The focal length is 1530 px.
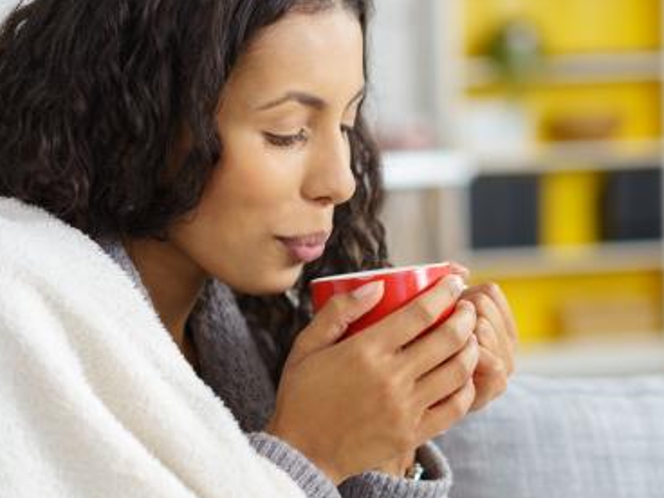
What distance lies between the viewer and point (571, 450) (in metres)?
1.30

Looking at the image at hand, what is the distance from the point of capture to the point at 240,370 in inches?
47.1

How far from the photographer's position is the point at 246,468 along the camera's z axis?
92cm

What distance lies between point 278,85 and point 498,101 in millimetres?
4779

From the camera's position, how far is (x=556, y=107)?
229 inches

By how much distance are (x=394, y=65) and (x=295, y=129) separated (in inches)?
186

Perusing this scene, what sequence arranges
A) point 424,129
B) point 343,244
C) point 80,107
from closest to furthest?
point 80,107, point 343,244, point 424,129

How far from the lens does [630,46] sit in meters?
5.79

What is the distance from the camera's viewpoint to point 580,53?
5.79 meters

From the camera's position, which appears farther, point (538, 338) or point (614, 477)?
point (538, 338)

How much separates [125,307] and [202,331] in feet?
0.79

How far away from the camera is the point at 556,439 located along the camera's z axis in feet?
4.29

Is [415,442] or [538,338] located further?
[538,338]

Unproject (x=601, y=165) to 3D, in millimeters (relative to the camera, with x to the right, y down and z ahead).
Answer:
(1007, -313, 5710)

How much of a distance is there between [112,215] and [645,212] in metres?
4.85

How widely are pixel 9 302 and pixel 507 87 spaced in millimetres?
4823

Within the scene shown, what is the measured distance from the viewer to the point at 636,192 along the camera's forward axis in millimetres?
5664

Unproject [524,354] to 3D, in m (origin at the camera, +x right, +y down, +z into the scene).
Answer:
(0.71, 0.39, 5.62)

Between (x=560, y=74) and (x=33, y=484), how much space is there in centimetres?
501

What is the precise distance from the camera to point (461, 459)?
1.30 meters

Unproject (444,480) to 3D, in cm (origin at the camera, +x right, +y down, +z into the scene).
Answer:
(8, 16, 106)

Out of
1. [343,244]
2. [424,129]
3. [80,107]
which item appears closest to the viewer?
[80,107]

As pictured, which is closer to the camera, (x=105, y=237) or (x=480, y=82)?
(x=105, y=237)
